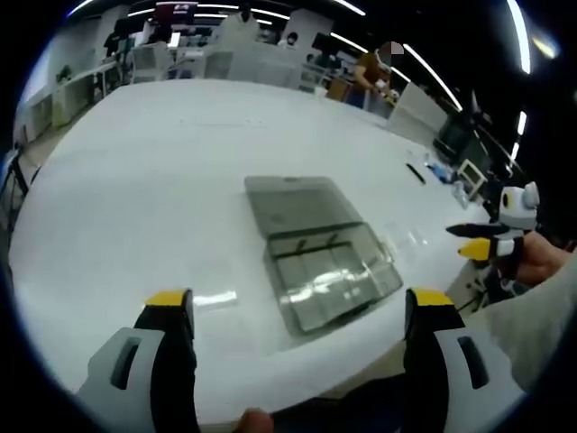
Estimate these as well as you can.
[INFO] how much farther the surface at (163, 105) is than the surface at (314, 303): 235 millimetres
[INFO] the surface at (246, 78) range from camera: 907 millimetres
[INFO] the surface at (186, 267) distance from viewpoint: 199 millimetres
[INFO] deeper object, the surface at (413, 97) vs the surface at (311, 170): The surface at (413, 97)
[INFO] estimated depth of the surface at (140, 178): 255 millimetres
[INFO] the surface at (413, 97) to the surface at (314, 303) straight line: 1282 millimetres
